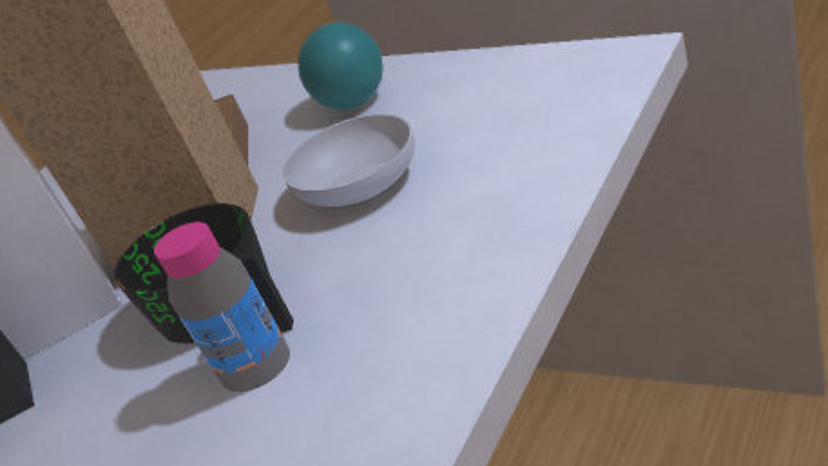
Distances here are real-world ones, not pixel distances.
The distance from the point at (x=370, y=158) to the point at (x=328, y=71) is 8.9 centimeters.
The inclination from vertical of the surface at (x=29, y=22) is 0°.
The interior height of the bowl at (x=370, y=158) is 2.6 centimeters.
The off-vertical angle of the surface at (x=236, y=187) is 0°.
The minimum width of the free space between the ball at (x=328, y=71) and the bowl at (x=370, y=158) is 5.5 centimeters.
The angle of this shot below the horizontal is 32°.
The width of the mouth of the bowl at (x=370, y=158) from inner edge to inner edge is 9.0 centimeters.
